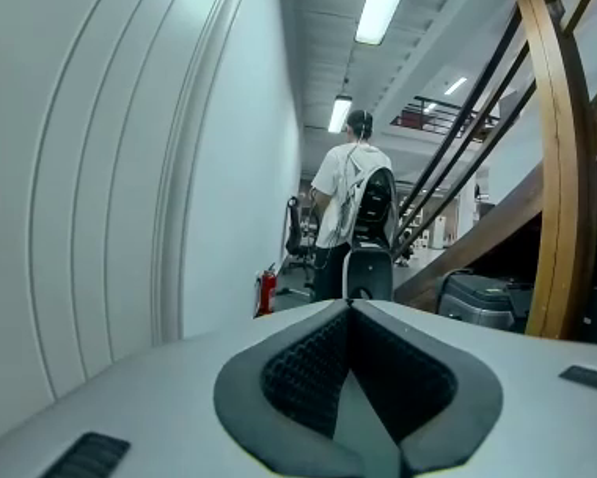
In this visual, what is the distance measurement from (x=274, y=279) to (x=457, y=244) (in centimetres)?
171.7

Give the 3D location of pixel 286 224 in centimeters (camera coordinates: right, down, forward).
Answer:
(-21.2, -25.9, 427.1)

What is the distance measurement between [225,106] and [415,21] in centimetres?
197.7

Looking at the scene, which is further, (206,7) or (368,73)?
(368,73)

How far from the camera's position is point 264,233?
8.088 feet

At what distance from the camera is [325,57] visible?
2288mm

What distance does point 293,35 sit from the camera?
1.82 metres

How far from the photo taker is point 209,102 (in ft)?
2.27

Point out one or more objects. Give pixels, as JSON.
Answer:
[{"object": "corridor", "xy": [351, 330]}]

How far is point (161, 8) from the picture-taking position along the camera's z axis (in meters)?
0.37

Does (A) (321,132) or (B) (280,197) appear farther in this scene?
(A) (321,132)

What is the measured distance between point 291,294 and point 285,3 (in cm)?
315.0

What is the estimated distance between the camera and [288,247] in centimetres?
415.5

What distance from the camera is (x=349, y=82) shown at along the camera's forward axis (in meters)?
2.77

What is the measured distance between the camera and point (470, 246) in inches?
55.95

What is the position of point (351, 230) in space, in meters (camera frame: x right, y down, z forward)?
(0.331, -0.050, 1.497)

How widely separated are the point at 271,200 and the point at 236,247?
108.6cm

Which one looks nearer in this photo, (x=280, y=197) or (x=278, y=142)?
(x=278, y=142)
